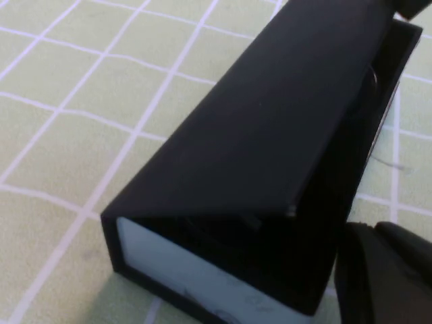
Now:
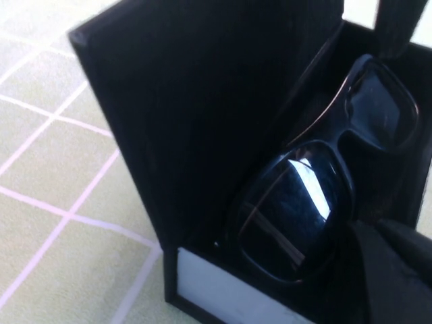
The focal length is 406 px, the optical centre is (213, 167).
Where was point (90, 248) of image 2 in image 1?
[16, 215]
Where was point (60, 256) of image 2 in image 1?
out of view
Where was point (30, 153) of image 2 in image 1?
out of view
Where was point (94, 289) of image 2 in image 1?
[18, 254]
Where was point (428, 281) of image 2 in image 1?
on the gripper
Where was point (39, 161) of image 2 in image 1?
out of view
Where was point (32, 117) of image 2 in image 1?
out of view
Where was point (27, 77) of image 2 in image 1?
out of view
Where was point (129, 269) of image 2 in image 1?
[55, 233]
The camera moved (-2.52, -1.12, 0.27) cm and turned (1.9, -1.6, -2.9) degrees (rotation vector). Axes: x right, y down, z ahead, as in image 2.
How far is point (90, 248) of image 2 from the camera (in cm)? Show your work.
Same point in image 1: (16, 215)
Lens distortion: small
Corrected for the turn = (16, 215) rotated by (-1.9, 1.6, 2.9) degrees = (27, 218)
Disparity in x = 27 - 90 = -63 px
Pixels from centre = 27 - 213 = -186 px
Depth = (focal length · move right - pixels from centre · move ahead) / disparity = (406 · (-2.52) - (-186) · 0.27) / (-63) = (-1023.12 - (-50.22)) / (-63) = -972.9 / (-63) = 15.4 cm
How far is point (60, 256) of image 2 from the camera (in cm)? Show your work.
Same point in image 1: out of view, so can't triangulate
Depth ≈ 15.5 cm
